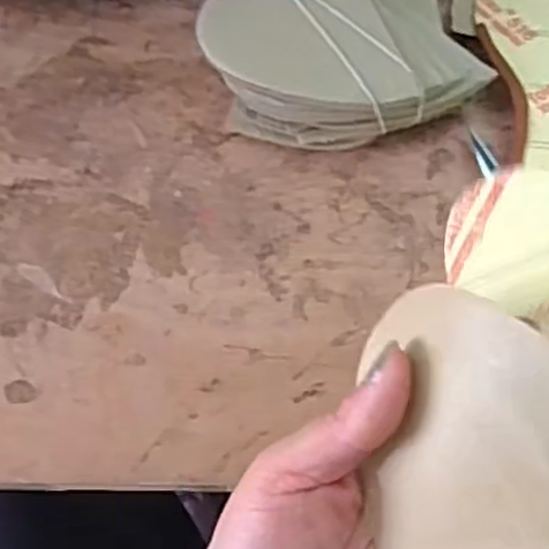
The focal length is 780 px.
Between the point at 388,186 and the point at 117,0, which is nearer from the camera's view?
the point at 388,186

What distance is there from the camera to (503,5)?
18.91 inches

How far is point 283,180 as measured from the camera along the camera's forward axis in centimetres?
44.6

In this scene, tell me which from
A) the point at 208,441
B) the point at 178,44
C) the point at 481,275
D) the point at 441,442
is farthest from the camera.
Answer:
the point at 178,44

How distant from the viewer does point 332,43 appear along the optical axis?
1.412 ft

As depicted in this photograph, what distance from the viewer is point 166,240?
43.2cm

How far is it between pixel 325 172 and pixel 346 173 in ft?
0.038

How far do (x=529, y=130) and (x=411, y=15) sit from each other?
91mm

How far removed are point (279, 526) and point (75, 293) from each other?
0.695 feet

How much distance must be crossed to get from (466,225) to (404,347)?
0.064 metres

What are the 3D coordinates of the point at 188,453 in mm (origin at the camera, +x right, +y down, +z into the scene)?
(-41, 86, 375)

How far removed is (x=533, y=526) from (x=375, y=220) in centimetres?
23.6

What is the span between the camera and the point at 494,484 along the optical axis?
22.7 centimetres

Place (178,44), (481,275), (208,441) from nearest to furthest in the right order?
(481,275) → (208,441) → (178,44)

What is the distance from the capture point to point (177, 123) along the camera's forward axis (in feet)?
1.538

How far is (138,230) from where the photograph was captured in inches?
17.18

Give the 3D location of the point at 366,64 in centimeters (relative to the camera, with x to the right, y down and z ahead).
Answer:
(4.9, -10.7, 42.4)

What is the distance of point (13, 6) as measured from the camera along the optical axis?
20.38 inches

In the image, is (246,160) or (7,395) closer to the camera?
(7,395)

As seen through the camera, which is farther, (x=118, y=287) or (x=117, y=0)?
(x=117, y=0)

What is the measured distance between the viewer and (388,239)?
0.424 meters

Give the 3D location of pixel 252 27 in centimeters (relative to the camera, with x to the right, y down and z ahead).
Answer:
(-0.9, -12.8, 44.5)

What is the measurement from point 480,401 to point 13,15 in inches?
15.76
